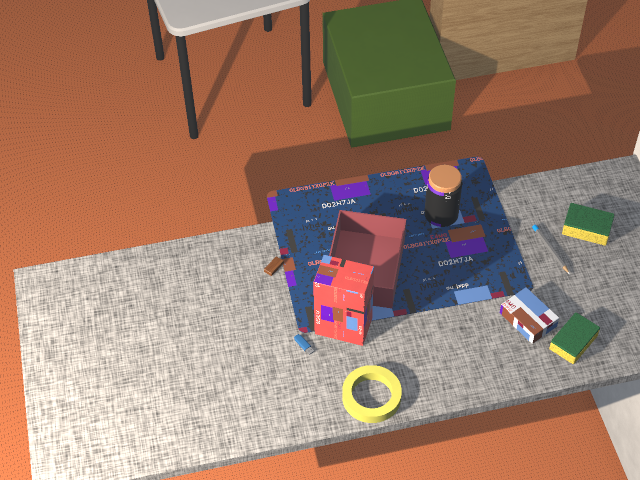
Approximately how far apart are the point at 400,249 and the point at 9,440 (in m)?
1.330

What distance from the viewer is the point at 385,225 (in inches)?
96.98

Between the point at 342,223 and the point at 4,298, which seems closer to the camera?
the point at 342,223

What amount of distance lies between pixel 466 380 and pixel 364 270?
29.1 centimetres

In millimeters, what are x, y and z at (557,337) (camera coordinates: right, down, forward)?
(453, 186, 2303)

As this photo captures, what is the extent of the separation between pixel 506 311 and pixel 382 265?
270 mm

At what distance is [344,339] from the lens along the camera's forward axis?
2332 mm

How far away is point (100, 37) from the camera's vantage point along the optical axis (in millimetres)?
4087

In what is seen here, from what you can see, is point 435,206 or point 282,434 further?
point 435,206

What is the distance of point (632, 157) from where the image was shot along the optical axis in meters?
2.622

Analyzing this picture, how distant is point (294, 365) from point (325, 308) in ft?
0.433

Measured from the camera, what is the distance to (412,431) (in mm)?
3151

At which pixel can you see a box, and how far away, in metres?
(343,299), 2.228 metres

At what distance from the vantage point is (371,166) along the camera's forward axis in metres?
3.716

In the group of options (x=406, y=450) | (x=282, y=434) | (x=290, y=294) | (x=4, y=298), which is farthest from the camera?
(x=4, y=298)

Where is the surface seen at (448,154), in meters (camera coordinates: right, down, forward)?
(0.398, -0.265, 3.743)

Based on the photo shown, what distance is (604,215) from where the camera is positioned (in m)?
2.476

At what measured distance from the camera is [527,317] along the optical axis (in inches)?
91.79
